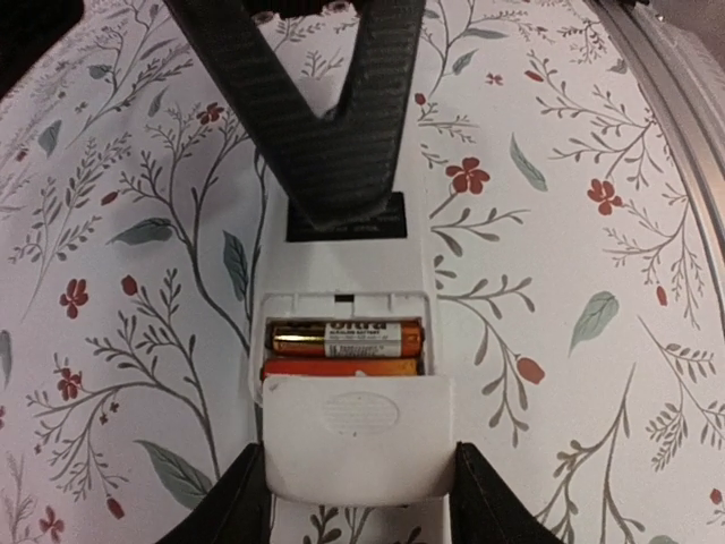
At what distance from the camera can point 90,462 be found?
103mm

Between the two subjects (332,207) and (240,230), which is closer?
(332,207)

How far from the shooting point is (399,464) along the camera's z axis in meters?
0.087

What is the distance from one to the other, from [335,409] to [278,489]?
2.7 centimetres

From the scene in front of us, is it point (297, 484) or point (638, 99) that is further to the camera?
point (638, 99)

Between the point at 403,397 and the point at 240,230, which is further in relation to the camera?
the point at 240,230

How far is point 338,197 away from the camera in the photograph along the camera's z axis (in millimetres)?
62

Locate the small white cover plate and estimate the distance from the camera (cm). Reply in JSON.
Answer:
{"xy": [357, 436], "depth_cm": 8.8}

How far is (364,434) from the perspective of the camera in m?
0.088

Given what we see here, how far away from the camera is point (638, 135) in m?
0.159

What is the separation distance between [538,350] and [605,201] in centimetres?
7.7

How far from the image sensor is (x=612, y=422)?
10.5cm

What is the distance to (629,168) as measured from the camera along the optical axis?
15.0 centimetres

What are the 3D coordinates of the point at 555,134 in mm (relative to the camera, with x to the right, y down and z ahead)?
(92, -61, 158)

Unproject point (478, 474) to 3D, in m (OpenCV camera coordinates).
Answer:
(0.027, 0.047, 0.075)

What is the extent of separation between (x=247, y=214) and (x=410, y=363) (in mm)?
82

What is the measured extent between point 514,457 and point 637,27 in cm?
32.5

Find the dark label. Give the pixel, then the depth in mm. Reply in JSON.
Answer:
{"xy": [380, 228], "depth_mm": 117}

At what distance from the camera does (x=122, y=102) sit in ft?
0.586
